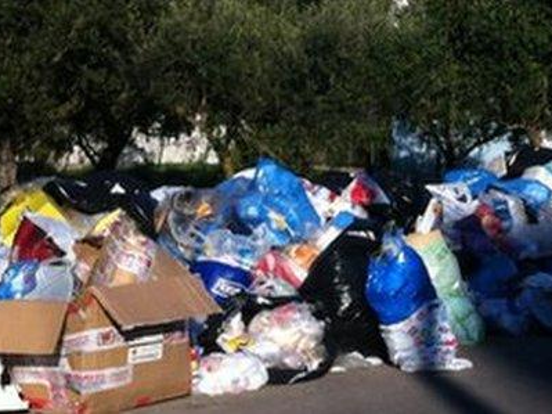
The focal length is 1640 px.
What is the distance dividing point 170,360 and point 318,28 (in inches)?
478

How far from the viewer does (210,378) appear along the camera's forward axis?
997 centimetres

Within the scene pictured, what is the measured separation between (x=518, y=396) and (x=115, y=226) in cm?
274

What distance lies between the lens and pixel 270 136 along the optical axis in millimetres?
19970

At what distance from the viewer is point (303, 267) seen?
1149 cm

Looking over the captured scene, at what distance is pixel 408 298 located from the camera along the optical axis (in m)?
11.0

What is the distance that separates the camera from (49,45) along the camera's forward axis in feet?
57.3

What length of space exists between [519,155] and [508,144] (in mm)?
9959

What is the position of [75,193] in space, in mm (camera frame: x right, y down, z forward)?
(-1453, -101, 12115)

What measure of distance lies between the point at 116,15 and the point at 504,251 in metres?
6.05

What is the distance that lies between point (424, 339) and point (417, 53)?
1185 cm

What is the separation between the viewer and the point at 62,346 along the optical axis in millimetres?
9213

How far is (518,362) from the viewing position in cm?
1113

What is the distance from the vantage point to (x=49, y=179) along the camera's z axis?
41.7ft

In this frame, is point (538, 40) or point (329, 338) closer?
point (329, 338)

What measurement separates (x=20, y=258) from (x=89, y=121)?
996 centimetres

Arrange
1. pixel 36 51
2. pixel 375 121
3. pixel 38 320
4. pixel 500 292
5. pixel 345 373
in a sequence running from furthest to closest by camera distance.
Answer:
1. pixel 375 121
2. pixel 36 51
3. pixel 500 292
4. pixel 345 373
5. pixel 38 320

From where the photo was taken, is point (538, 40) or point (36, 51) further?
point (538, 40)

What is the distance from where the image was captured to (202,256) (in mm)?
11705

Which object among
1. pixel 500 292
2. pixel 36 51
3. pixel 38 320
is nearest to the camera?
pixel 38 320

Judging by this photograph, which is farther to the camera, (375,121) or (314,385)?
(375,121)

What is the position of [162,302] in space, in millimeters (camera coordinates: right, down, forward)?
(-653, 552, 9584)

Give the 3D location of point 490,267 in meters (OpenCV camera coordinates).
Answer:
(1.81, 0.51, 13.78)
